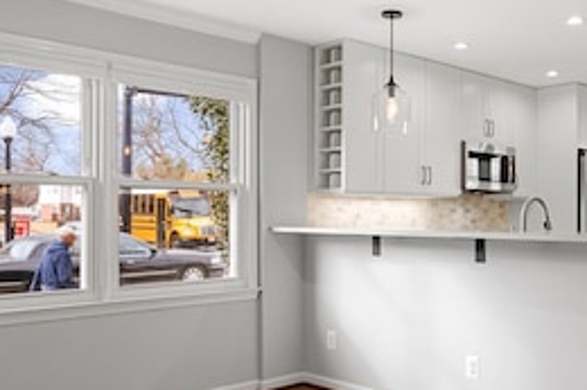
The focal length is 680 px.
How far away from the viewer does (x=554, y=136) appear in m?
6.33

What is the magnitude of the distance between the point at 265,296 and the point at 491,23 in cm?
239

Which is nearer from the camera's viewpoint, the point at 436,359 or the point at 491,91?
the point at 436,359

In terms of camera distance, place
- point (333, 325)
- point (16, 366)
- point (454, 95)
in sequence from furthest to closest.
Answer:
point (454, 95) → point (333, 325) → point (16, 366)

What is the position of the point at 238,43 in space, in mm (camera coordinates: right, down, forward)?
(-331, -1013, 4735)

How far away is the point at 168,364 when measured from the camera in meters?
4.41

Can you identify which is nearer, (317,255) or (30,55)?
(30,55)

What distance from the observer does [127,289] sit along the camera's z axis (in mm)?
4298

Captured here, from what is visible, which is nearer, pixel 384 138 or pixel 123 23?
pixel 123 23

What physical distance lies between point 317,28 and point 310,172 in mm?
1037

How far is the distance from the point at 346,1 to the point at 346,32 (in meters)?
0.68

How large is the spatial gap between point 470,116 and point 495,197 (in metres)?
0.95

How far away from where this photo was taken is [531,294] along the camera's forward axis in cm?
338

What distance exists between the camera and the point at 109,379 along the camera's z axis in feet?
13.8

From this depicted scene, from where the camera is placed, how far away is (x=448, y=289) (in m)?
3.85

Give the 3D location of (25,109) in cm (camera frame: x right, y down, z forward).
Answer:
(-138, -46, 401)

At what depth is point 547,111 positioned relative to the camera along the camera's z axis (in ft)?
21.0

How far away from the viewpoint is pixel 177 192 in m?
4.52

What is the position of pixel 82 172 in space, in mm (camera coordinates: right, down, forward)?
(-1143, -126, 4158)

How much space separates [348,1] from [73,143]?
176 centimetres

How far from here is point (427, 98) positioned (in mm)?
5468

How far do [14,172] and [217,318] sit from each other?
4.88 ft

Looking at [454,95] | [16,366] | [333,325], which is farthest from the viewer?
[454,95]
